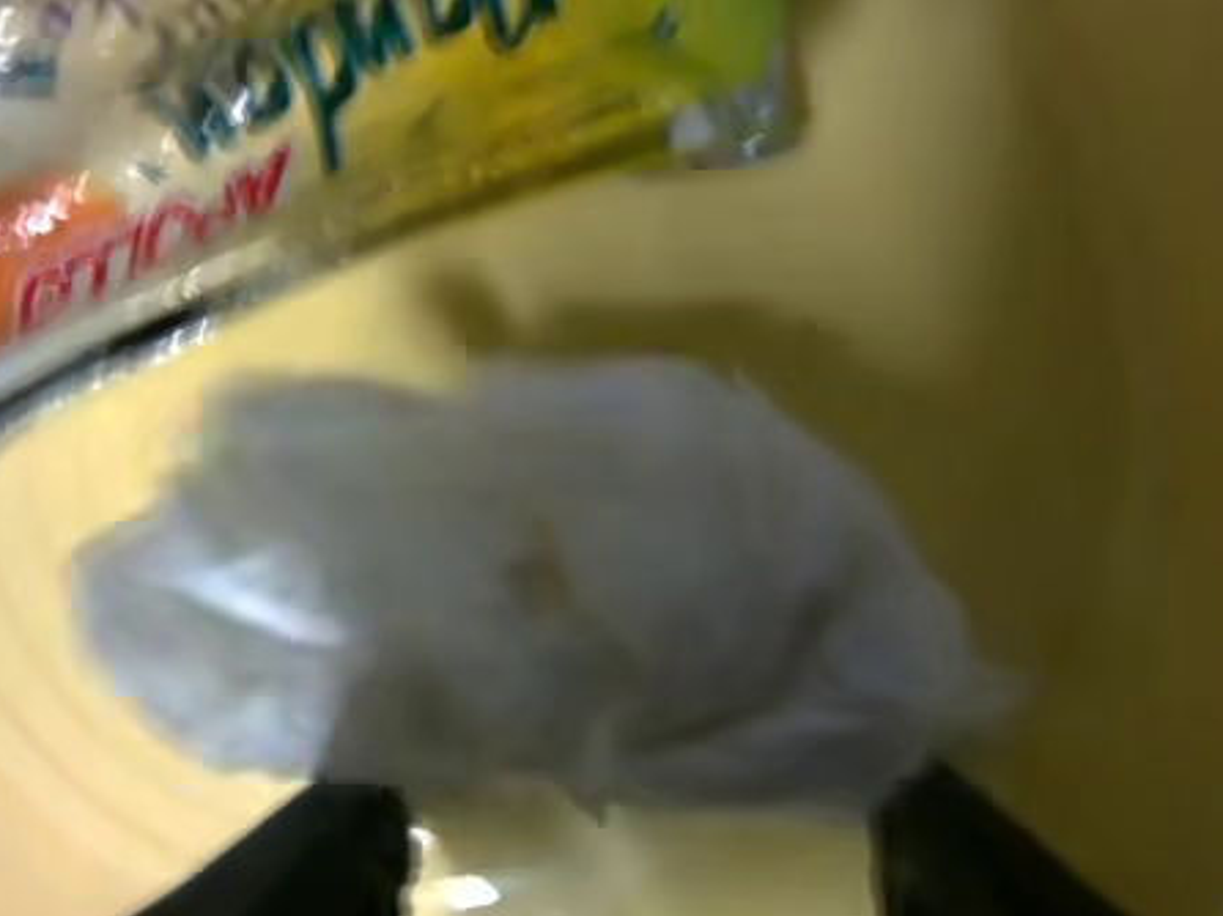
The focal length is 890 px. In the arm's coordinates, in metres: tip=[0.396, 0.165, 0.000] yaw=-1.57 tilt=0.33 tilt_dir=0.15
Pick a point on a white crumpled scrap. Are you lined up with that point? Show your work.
White crumpled scrap: pixel (560, 588)
Going straight down, the gripper lands at: (631, 810)
Gap right in the image: about -0.006 m
Gap up in the image: about 0.026 m
Image right, in the arm's axes = (cos(yaw), sin(yaw)) = (cos(-1.57), sin(-1.57)) = (0.001, -1.000)
Image up, in the arm's axes = (-sin(yaw), cos(yaw)) = (1.000, 0.001)
Move = gap right * image right + gap up * image up = -0.006 * (0.001, -1.000) + 0.026 * (1.000, 0.001) = (0.026, 0.006) m
Target = tip + move = (0.396, 0.165) + (0.026, 0.006) = (0.422, 0.171) m
Length of the move = sqrt(0.026^2 + 0.006^2) = 0.027 m
Lined up (within 0.02 m)? 0.027 >= 0.02, so no
